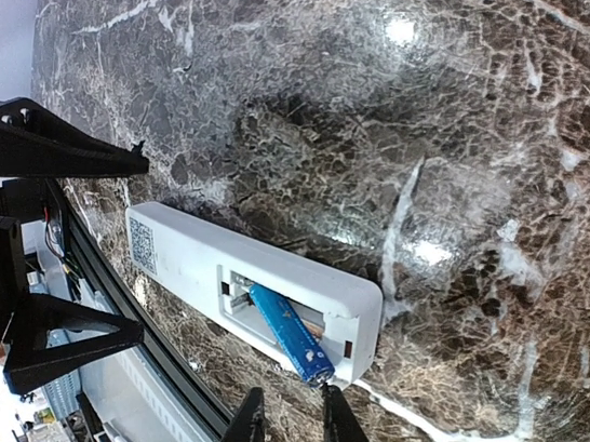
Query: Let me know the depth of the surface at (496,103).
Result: 3.2 inches
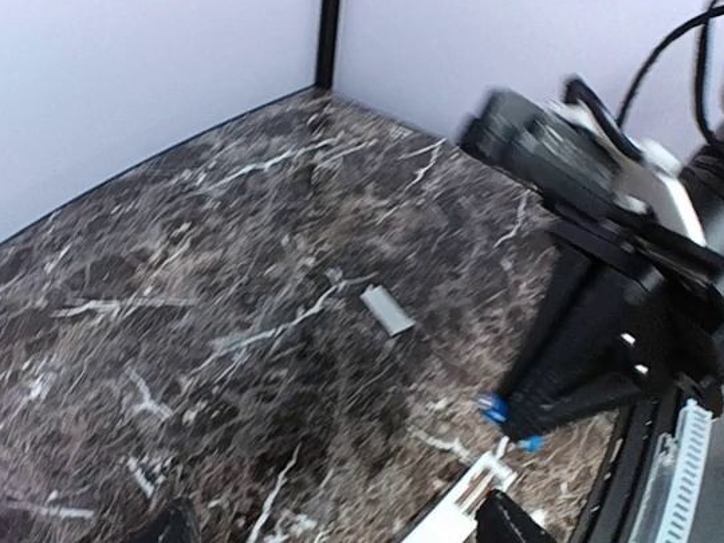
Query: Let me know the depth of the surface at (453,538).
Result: 11.9 inches
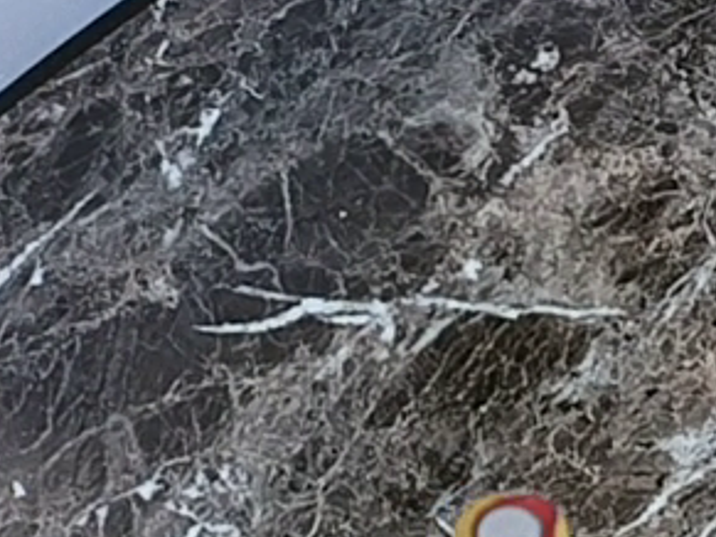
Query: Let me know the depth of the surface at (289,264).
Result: 13.8 inches
